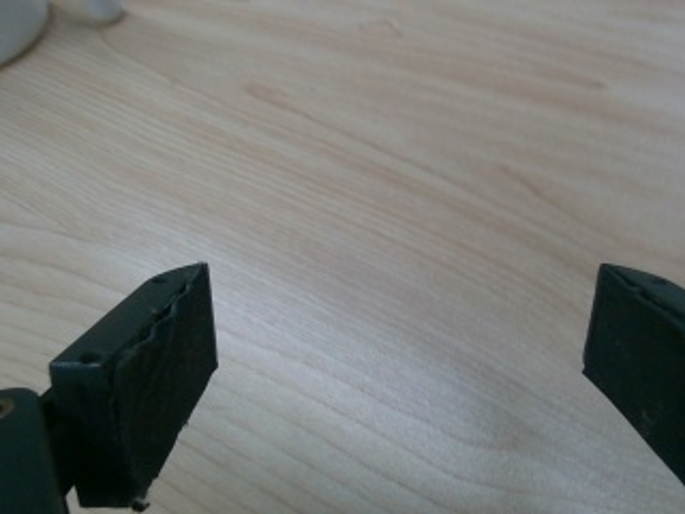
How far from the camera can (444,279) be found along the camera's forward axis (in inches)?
6.29

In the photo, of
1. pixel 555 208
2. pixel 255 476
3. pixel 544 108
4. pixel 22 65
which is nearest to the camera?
pixel 255 476

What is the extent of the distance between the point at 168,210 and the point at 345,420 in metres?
0.105

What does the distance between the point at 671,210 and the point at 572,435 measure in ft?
0.296

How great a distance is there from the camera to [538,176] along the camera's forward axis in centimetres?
17.4

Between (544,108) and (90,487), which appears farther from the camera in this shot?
(544,108)

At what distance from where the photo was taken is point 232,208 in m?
0.182

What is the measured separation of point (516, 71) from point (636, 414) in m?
0.162

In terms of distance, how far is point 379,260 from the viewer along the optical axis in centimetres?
16.6

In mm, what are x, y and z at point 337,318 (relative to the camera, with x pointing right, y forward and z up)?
(-2, 158, -21)

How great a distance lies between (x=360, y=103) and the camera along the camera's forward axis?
0.653ft

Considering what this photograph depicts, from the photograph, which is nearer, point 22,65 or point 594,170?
point 594,170

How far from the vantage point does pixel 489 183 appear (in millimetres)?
175

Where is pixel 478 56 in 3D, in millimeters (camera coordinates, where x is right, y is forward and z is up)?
(61, 205, 90)

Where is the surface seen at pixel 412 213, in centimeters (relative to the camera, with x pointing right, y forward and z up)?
(2.6, 17.3, 1.6)

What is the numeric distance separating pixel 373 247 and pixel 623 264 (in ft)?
0.284

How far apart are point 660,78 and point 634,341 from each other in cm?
16.4

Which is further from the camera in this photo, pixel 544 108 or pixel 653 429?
pixel 544 108

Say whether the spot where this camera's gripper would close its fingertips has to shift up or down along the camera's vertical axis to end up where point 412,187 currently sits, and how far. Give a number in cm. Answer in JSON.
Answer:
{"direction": "up", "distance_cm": 3.3}

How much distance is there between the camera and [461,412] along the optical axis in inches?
5.53

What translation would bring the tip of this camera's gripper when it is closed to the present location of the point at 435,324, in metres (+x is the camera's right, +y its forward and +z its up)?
(0.018, 0.041, -0.016)

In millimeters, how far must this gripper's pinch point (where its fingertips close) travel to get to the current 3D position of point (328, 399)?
54

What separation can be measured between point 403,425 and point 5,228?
171 millimetres

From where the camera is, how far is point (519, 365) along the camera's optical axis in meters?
0.145

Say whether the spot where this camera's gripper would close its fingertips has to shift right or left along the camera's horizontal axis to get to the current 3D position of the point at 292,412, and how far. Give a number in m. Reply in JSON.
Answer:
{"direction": "left", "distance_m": 0.029}

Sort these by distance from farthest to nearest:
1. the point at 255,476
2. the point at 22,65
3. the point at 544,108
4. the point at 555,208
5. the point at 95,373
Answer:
the point at 22,65
the point at 544,108
the point at 555,208
the point at 255,476
the point at 95,373

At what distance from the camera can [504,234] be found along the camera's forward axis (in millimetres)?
165
